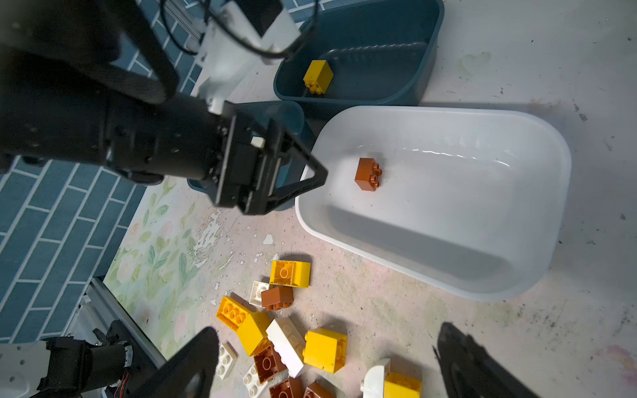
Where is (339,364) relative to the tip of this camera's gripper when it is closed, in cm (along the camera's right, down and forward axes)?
(1.9, 11.5, 16.0)

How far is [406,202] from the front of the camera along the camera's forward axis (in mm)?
285

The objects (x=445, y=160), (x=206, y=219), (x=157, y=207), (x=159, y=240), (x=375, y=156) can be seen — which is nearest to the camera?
(x=445, y=160)

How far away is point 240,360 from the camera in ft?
1.086

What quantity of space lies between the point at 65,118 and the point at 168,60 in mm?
53

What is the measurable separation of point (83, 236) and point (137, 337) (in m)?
0.330

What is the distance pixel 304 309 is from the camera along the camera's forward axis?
308mm

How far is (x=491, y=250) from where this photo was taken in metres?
0.232

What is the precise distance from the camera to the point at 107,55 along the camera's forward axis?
4.12 inches

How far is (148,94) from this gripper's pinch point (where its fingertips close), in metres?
0.140

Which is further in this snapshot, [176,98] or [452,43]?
[452,43]

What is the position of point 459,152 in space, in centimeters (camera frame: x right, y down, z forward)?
(16.1, -6.3, 26.8)

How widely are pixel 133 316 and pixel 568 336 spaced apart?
27.19 inches

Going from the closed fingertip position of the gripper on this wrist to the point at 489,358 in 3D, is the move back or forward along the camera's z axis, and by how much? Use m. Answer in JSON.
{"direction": "back", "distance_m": 0.023}

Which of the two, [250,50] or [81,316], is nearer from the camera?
[250,50]

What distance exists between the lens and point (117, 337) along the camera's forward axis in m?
0.463

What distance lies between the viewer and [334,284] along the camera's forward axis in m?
0.299

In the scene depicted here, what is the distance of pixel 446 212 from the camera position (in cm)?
26.1

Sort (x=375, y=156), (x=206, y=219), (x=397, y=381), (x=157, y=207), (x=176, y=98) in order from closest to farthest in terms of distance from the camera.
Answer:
1. (x=176, y=98)
2. (x=397, y=381)
3. (x=375, y=156)
4. (x=206, y=219)
5. (x=157, y=207)

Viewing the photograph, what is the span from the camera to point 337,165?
33.6 cm

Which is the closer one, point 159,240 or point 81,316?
point 159,240

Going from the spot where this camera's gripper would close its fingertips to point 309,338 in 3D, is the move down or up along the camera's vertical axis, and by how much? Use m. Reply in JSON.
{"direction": "down", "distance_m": 0.091}

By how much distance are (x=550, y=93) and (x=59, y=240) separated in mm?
961

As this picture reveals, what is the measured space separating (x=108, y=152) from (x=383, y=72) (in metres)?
0.368

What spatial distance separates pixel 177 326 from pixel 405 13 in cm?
61.1

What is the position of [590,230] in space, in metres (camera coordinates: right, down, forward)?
(0.243, 0.018, 0.204)

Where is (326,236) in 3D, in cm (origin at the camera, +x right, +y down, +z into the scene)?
(0.3, 3.0, 25.3)
